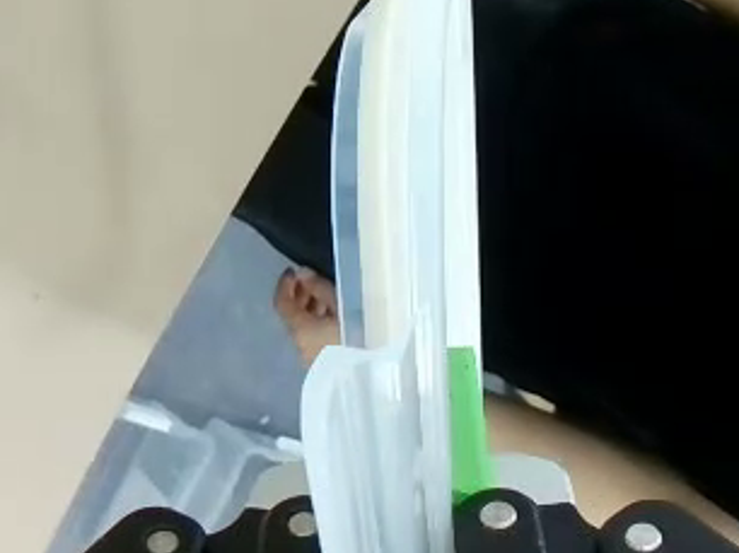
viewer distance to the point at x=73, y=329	0.534 m
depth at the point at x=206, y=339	1.766 m
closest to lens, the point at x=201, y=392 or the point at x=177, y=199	the point at x=177, y=199
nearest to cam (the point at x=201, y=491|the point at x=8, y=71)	the point at x=8, y=71
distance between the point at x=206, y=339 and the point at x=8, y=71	1.346 m
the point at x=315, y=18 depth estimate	0.564 m
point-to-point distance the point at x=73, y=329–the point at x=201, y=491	1.368 m
